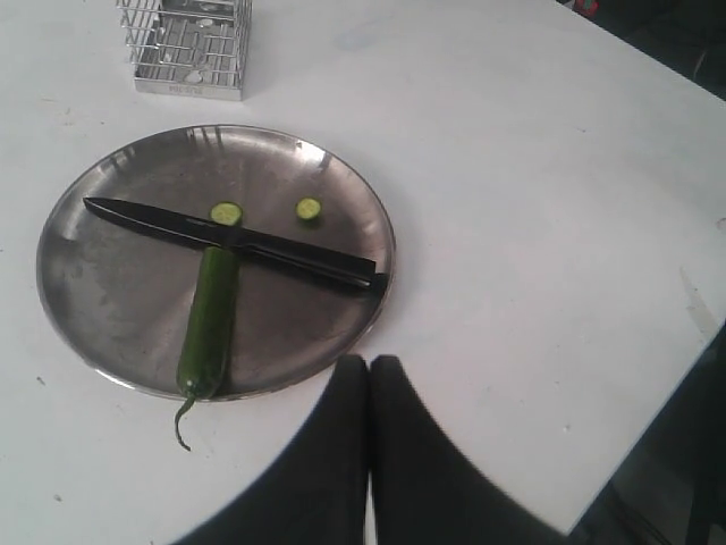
From the viewpoint of this photo, point (219,469) is 338 mm away.
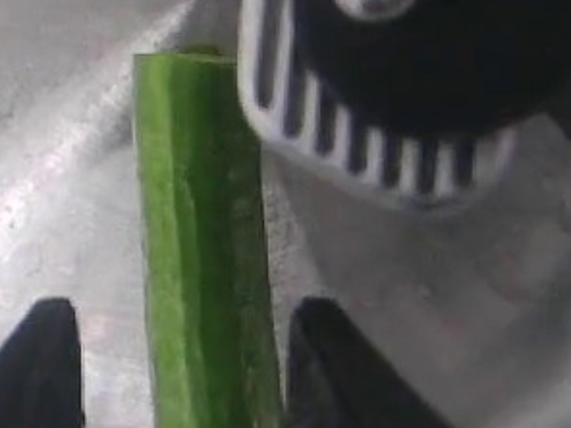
From the viewpoint of this photo, point (89,336) is 219 mm away.
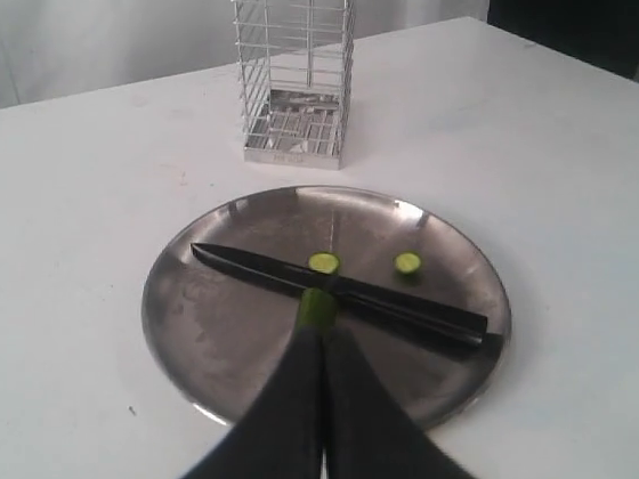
From the viewpoint of this photo, point (342,281) is 415 mm away.
